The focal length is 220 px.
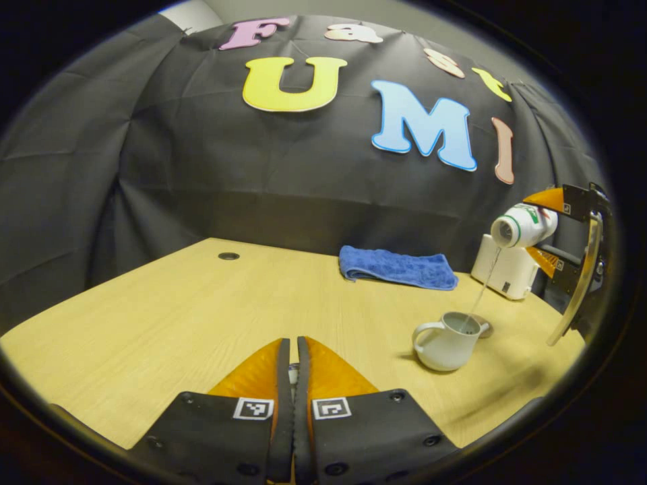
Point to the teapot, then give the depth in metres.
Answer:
[446, 342], 0.210 metres

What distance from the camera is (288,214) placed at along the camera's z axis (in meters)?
0.645

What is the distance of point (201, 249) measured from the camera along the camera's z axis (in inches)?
21.88

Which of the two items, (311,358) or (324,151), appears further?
(324,151)

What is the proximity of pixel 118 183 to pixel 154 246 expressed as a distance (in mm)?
344

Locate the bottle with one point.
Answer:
[522,226]

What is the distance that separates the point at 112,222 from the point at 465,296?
1.233 m

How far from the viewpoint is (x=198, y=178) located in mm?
577

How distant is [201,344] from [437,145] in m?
0.824

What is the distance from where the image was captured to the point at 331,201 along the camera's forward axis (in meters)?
0.629

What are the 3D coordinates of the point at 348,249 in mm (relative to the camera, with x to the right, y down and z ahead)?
(78, 25, 655)

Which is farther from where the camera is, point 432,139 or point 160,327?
point 432,139

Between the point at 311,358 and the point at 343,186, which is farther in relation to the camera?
the point at 343,186

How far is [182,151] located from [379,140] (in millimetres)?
638

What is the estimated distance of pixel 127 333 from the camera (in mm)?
168

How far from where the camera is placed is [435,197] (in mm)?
613

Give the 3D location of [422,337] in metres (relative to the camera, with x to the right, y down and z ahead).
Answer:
(0.144, 0.146, 0.247)

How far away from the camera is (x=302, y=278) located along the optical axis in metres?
0.482

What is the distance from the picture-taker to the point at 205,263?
47.1 centimetres

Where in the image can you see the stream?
[484,287]

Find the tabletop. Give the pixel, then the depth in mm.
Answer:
[194,316], 257 mm
